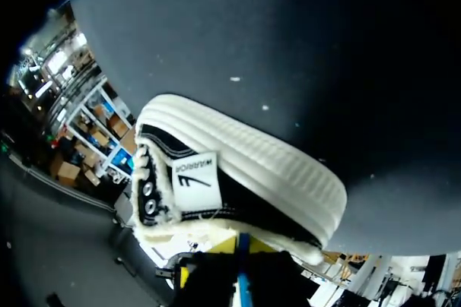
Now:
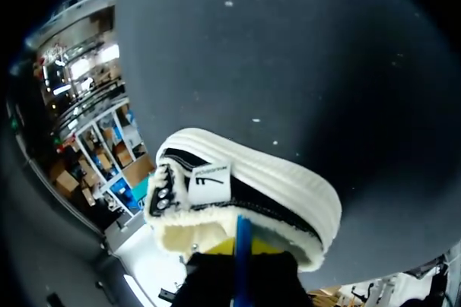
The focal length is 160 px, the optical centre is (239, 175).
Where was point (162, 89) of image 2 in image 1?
[129, 60]
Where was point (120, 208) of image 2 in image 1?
[125, 178]
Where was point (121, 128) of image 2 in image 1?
[111, 101]
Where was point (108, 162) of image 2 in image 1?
[104, 138]
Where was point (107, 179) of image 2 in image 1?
[107, 154]
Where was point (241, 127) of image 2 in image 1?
[219, 89]
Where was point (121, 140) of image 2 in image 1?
[113, 113]
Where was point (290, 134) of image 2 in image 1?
[283, 97]
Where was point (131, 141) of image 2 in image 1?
[123, 111]
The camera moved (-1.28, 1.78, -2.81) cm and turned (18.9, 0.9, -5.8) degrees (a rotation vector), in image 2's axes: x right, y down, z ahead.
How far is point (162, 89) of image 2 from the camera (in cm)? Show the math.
Same point in image 1: (129, 60)
Lens distortion: too large to triangulate
Estimated depth ≈ 19.1 cm
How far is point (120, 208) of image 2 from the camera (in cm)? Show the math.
Same point in image 1: (125, 178)
Lens distortion: too large to triangulate
Estimated depth ≈ 306.5 cm
